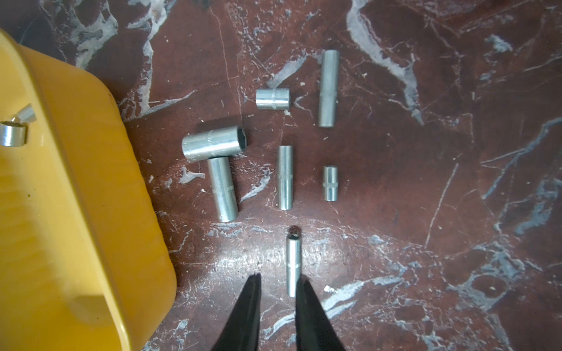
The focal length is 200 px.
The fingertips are 71 millimeters off the work surface.
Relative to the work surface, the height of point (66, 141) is 59 millimeters.
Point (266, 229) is 0 millimeters above the work surface.
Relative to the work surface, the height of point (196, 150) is 19 millimeters.
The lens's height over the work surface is 156 millimeters.
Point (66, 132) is 58 millimeters above the work surface.
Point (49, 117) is 65 millimeters above the work surface.
